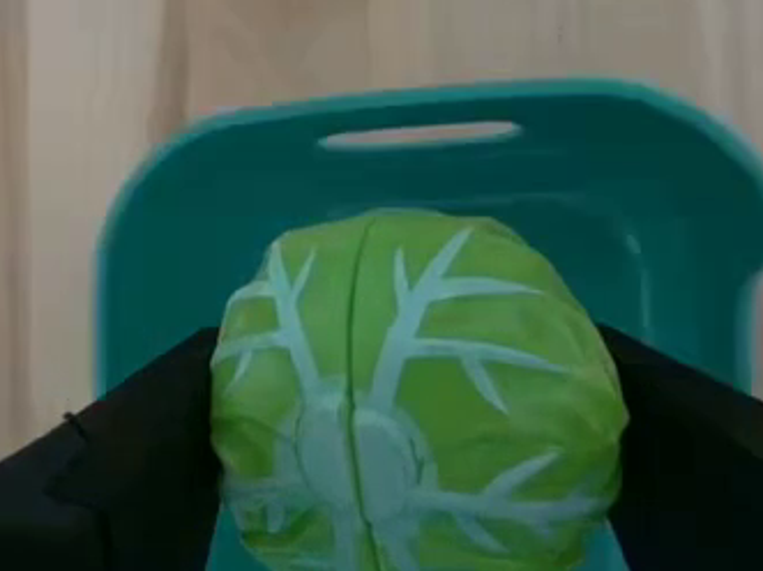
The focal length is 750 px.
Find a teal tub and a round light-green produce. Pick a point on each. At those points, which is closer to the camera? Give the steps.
Teal tub: pixel (591, 160), depth: about 13.4 cm
Round light-green produce: pixel (422, 417), depth: about 7.4 cm
Depths: 7.4 < 13.4
Closer to the camera: round light-green produce
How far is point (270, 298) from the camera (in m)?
0.082
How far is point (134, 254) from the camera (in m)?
0.126
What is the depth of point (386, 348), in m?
0.075
